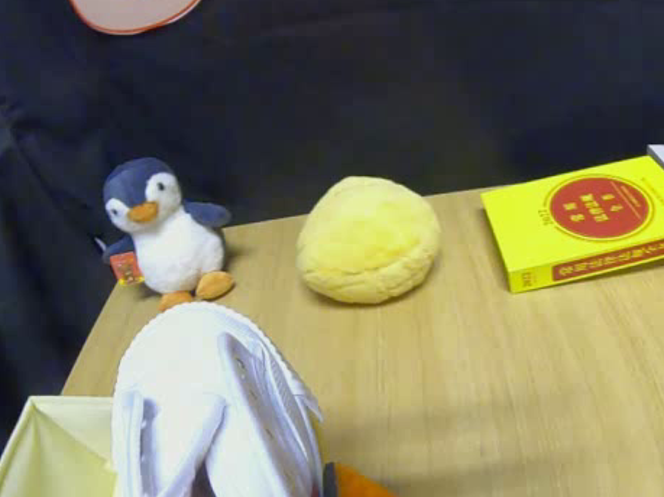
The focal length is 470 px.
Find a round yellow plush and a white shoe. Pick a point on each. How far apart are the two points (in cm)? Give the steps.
Round yellow plush: pixel (368, 239), depth ≈ 48.1 cm
White shoe: pixel (216, 429), depth ≈ 11.9 cm
Difference in the image plane ≈ 12.3 cm
Depth difference = 48.1 - 11.9 = 36.2 cm
Straight-line distance = sqrt(difference in the image plane^2 + depth difference^2) = sqrt(12.3^2 + 36.2^2) = 38.2 cm
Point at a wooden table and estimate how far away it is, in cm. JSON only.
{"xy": [527, 400], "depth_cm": 39.3}
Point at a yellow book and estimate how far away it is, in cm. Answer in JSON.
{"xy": [592, 220], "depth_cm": 47.8}
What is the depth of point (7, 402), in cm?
84.2
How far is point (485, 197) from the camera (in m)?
0.588
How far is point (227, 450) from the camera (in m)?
0.115
